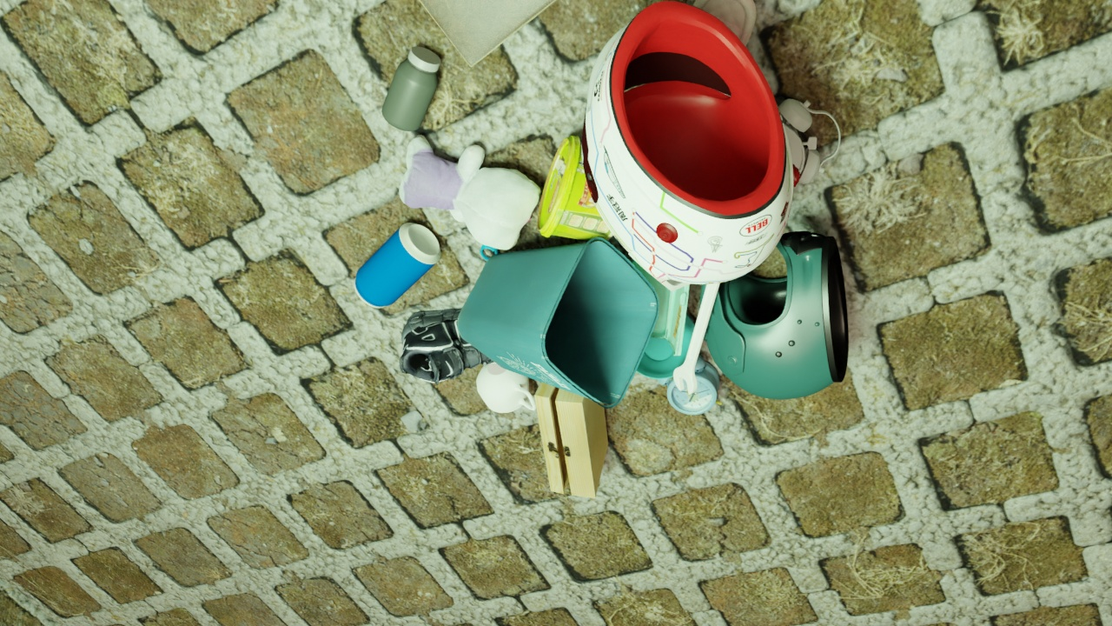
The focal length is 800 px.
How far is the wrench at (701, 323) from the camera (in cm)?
113.8
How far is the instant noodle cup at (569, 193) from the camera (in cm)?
111.7
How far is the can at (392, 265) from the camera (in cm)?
127.7
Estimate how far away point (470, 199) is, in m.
1.14
